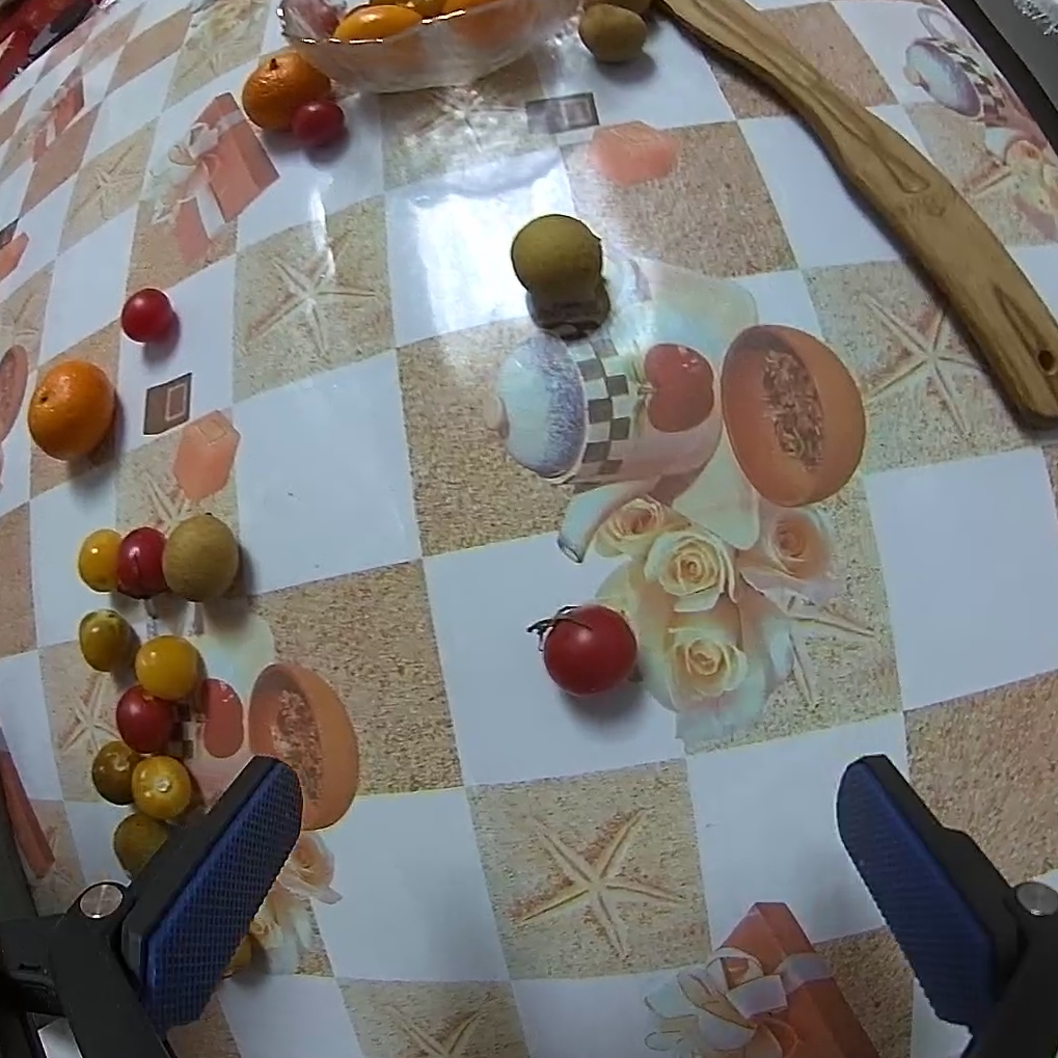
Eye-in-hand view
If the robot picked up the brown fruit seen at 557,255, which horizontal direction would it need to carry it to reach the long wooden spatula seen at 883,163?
Right
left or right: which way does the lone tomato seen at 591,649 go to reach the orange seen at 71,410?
Left
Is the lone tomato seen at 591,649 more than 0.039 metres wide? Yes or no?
No
